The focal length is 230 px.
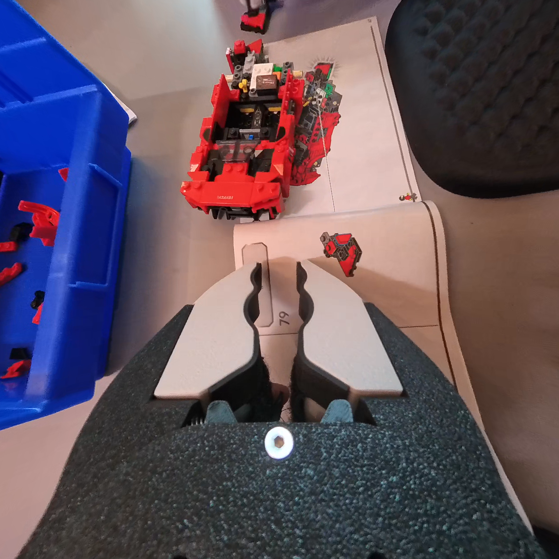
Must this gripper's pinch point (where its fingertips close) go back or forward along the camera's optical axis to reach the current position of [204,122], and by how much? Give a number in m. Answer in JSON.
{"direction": "forward", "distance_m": 0.024}

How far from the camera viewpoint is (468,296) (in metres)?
0.141

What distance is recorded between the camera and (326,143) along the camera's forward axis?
0.588 feet

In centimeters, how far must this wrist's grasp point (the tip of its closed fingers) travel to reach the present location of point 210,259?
5.9

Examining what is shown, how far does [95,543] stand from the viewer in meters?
0.038

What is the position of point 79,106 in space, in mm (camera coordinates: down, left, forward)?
(-122, 141, 166)

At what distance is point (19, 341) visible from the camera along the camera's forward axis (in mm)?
179

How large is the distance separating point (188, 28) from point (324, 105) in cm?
17.6

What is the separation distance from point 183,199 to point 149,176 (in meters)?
0.042

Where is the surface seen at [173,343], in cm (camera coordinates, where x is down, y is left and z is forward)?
(2.1, 3.5, 7.8)

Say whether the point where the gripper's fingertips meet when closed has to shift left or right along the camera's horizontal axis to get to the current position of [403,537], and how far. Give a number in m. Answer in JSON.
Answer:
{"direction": "right", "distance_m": 0.020}

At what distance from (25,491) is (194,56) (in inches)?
14.58

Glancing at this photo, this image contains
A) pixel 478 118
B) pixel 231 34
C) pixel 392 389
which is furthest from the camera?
pixel 231 34

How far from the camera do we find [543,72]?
0.147 m

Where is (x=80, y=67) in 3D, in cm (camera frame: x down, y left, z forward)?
(-13.3, 12.5, 14.7)

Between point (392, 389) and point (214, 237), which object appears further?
point (214, 237)

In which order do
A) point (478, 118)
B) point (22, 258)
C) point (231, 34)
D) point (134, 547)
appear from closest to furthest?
point (134, 547)
point (478, 118)
point (22, 258)
point (231, 34)

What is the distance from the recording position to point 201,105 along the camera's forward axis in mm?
210

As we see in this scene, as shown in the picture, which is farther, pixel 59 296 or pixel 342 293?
pixel 59 296

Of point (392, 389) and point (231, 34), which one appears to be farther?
point (231, 34)

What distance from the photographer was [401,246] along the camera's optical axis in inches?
5.58

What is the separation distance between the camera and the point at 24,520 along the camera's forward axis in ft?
0.494

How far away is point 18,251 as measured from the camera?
0.655 feet

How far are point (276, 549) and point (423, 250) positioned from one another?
0.481 feet

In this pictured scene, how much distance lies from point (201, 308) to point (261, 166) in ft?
0.347

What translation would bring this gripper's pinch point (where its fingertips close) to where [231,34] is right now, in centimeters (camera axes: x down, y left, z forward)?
(-22.6, 4.6, 8.0)

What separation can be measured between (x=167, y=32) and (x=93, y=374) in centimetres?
32.3
